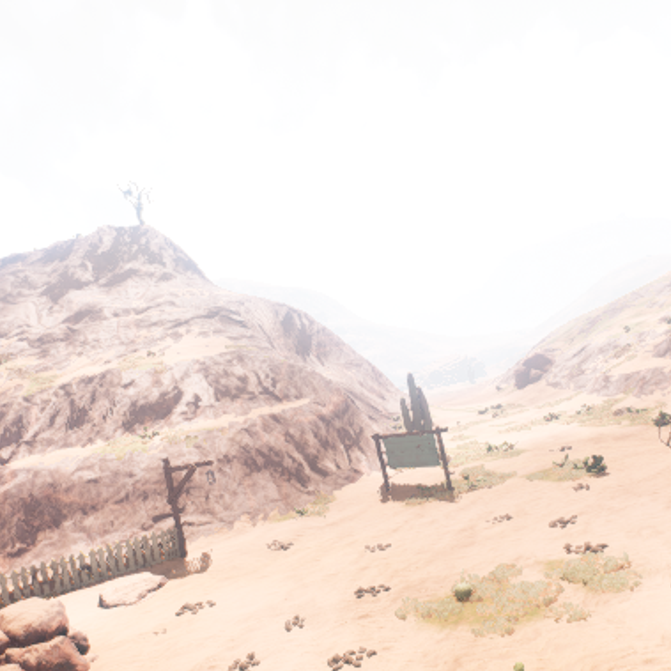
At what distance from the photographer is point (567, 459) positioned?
769 inches

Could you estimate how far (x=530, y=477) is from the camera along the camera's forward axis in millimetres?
18331

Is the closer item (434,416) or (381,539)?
(381,539)

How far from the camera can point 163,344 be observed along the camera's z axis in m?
31.6

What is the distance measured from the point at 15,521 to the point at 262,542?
349 inches

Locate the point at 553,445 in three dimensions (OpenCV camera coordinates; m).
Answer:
(9.19, 4.66, 23.38)

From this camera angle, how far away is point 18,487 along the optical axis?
20.3 m

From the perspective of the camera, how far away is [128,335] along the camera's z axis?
111ft

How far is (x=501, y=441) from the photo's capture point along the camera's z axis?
2715 cm

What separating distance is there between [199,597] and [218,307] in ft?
87.3

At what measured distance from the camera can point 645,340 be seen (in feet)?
126

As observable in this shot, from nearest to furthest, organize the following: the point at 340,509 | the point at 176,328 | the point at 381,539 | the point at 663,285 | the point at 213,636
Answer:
the point at 213,636
the point at 381,539
the point at 340,509
the point at 176,328
the point at 663,285

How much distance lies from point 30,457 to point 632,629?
2329 cm

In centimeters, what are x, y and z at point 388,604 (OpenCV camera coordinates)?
(105, 529, 1098)

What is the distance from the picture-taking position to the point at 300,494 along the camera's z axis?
21259 mm

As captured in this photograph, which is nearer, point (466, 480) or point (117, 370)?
point (466, 480)

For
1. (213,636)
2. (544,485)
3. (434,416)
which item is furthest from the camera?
(434,416)

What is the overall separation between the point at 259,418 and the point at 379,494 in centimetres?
618

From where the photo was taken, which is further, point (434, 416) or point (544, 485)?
point (434, 416)

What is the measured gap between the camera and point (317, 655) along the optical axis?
9.53m

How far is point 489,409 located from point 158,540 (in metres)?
28.5

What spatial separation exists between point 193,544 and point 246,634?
315 inches

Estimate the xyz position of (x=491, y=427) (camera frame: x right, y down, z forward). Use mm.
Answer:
(9255, 5504, 33035)
